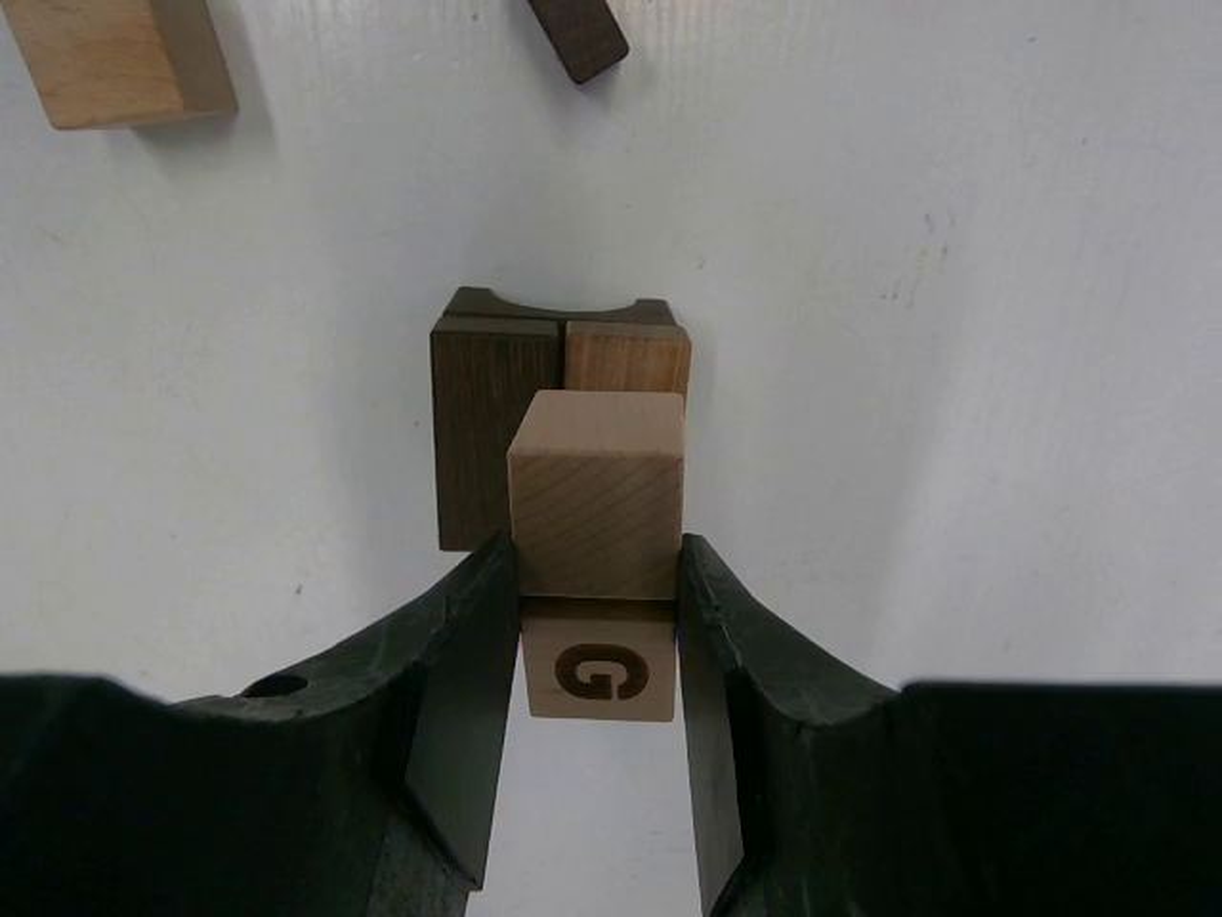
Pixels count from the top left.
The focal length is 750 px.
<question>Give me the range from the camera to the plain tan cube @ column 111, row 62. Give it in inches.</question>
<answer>6.2</answer>
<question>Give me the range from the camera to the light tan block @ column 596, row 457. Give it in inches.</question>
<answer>4.9</answer>
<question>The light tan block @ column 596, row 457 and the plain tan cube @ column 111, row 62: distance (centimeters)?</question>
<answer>13.7</answer>
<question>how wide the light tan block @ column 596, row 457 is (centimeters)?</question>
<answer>2.9</answer>
